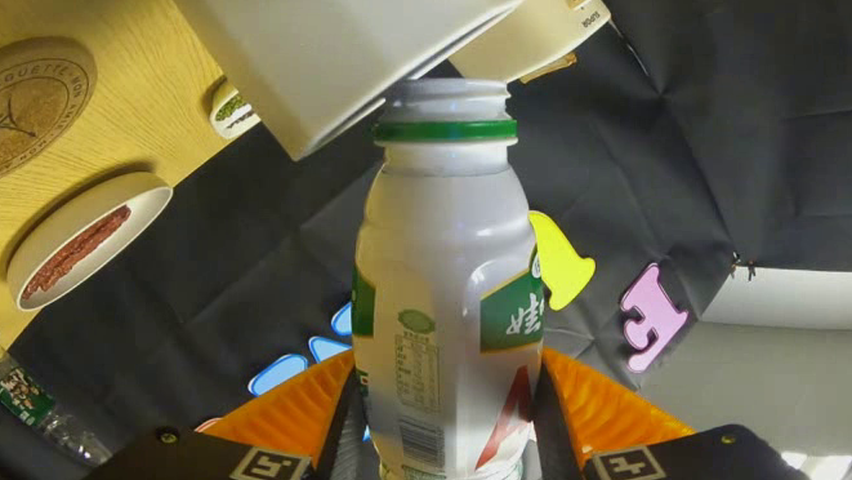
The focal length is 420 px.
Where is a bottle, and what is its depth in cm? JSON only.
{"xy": [447, 272], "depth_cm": 9.3}
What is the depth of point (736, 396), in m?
1.422
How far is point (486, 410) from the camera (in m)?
0.101
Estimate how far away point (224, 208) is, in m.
0.644
